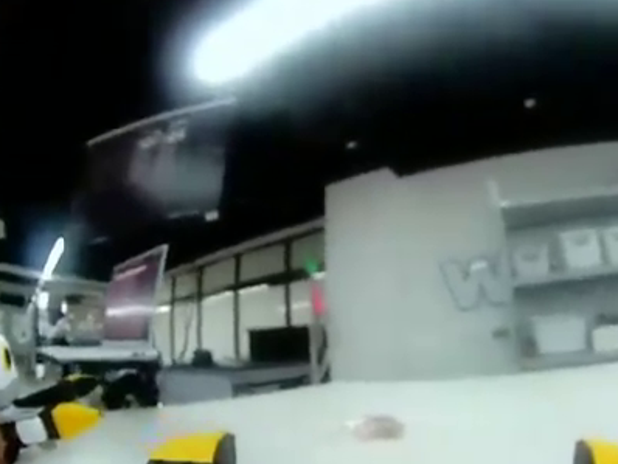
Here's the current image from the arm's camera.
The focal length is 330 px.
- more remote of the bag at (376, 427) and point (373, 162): point (373, 162)
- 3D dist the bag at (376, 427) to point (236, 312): 14.5 feet
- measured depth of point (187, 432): 1.5 feet
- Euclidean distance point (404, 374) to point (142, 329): 8.4 feet
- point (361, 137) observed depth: 10.0 feet
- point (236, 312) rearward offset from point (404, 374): 6.4 feet
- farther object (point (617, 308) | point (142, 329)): point (617, 308)
